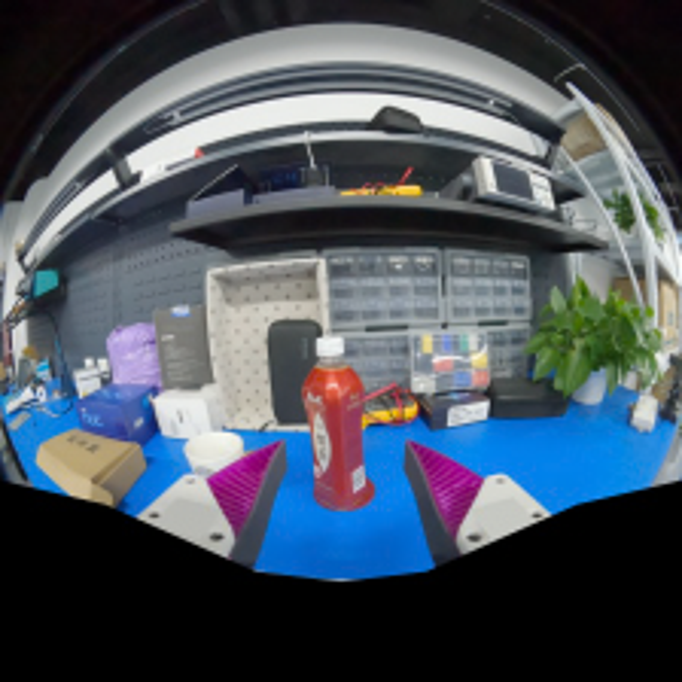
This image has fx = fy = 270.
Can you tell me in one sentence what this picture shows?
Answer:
It's a wide-angle view of a cluttered blue workbench, with a bottle of red liquid standing between the two jaws of my gripper.
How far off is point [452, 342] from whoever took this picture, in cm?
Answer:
The range from the camera to point [452, 342] is 57.9 centimetres.
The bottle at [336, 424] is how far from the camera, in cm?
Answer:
From the lens, the bottle at [336, 424] is about 27.0 centimetres away.
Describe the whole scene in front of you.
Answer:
I'm facing a workbench with a bright blue top, where boxes, a white cup and a leafy green plant sit around a bottle with a white cap. Behind them are clear-fronted storage drawers, a patterned bin and a dark pegboard wall. Dark shelves above hold electronic equipment, and a white shelving rack stands to the right.
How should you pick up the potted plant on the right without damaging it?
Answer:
Grip it by its white pot rather than the leaves, and keep it upright.
